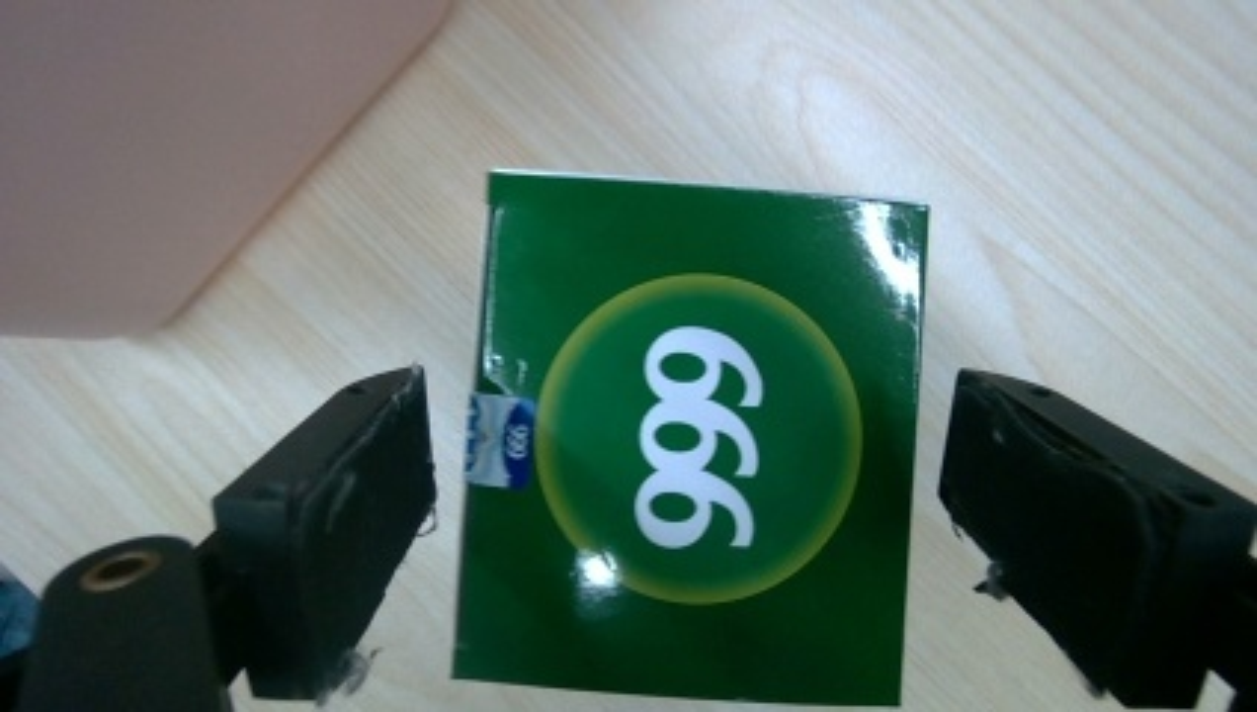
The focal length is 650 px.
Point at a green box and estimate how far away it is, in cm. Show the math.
Position in the image: (692, 422)
Opposite edges: (469, 426), (913, 454)
Size in the image = sqrt((913 - 469)^2 + (454 - 426)^2) = 445 px
Physical size ≈ 7.0 cm
Depth = focal length * physical size / size in the image = 650 * 7.0 / 445 = 10.2 cm
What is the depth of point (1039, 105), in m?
0.19
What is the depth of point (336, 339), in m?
0.18
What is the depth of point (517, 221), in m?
0.11
